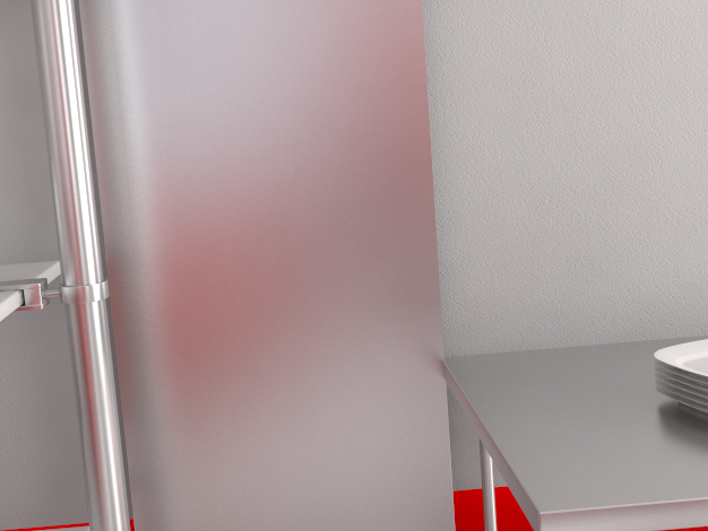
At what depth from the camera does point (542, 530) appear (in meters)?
1.19

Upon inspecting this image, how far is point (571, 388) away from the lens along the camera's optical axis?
165cm

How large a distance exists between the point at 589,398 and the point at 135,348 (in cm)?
80

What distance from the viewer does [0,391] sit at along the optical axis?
6.19 ft

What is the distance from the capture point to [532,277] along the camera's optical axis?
1.93 m

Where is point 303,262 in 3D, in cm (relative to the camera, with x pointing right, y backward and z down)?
(-9, -182, -1)

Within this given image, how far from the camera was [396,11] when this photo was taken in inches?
69.2

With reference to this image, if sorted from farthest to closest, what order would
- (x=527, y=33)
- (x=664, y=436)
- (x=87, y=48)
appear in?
1. (x=527, y=33)
2. (x=87, y=48)
3. (x=664, y=436)

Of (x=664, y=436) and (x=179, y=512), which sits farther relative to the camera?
(x=179, y=512)

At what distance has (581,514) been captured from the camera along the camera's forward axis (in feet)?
3.90

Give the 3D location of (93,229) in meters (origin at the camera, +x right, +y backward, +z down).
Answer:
(-0.40, -1.52, -0.05)

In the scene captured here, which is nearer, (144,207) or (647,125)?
(144,207)

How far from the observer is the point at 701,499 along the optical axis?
47.1 inches

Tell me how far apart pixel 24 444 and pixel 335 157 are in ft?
2.66

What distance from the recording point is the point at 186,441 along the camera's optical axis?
186cm

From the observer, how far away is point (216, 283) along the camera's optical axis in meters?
1.81

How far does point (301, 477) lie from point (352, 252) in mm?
435

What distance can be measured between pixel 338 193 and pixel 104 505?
2.18ft

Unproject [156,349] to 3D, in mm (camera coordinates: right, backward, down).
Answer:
(-360, -1823, 154)

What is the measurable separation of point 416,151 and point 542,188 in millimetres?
268

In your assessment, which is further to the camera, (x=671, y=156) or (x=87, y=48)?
(x=671, y=156)

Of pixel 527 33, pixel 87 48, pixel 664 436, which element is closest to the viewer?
pixel 664 436

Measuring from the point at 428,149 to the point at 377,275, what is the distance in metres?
0.24
